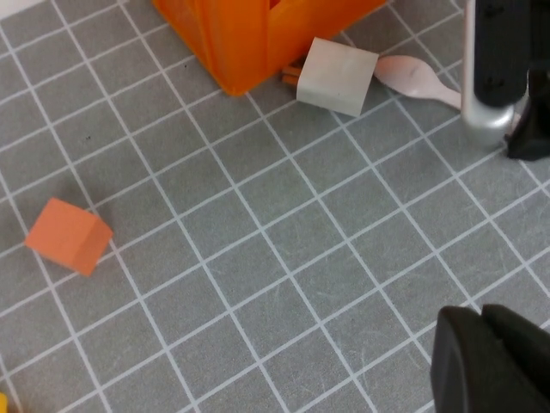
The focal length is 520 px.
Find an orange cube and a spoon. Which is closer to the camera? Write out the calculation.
Orange cube: pixel (67, 234), depth ~ 34.3 cm
Spoon: pixel (407, 75), depth ~ 43.3 cm
Depths: 34.3 < 43.3
Closer to the camera: orange cube
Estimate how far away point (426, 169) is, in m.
0.403
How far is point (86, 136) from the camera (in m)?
0.412
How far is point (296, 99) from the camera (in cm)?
42.2
